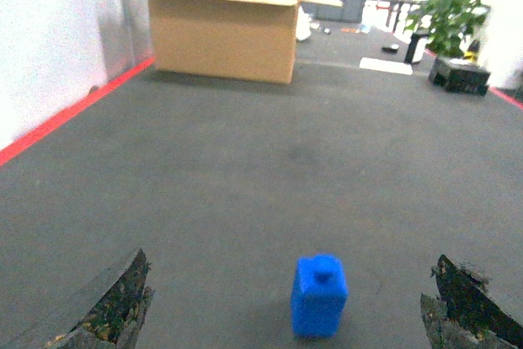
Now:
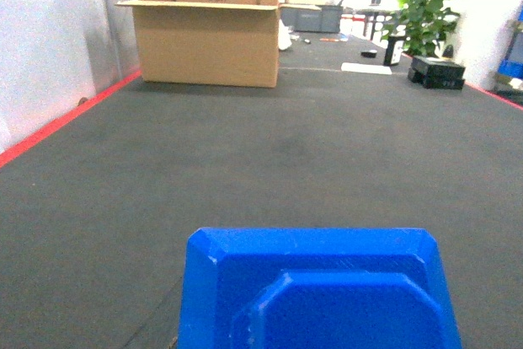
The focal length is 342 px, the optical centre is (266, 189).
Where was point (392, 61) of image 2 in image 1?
[414, 60]
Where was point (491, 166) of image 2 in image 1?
[508, 188]
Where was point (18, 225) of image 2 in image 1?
[18, 228]
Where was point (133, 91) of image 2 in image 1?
[145, 81]
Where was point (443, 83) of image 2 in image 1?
[465, 87]
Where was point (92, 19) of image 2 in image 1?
[106, 4]
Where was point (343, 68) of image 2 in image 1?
[361, 65]
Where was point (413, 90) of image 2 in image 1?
[432, 94]
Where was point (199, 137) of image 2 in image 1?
[207, 138]
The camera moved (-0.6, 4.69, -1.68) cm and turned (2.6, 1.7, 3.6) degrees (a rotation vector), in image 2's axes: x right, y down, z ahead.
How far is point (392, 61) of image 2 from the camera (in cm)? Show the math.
Same point in image 1: (414, 60)
Lens distortion: small
With the camera's turn undone = (414, 60) rotated by (-2.6, -1.7, -3.6) degrees = (392, 70)
Parallax in y = 70 - 61 = 9 px, too small to triangulate
Estimated depth: about 161.9 cm
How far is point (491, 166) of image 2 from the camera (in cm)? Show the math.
Same point in image 1: (508, 188)
Lens distortion: small
With the camera's turn undone = (508, 188) rotated by (-2.6, -1.7, -3.6) degrees = (493, 189)
Parallax in y = 189 - 166 = 23 px
Pixels from centre = 189 - 189 = 0 px
Depth = (focal length * move down - pixels from centre * move ahead) / parallax = (342 * 4.69 - 0 * (-1.68)) / 23 = (1603.98 - 0) / 23 = 1603.98 / 23 = 69.7 cm
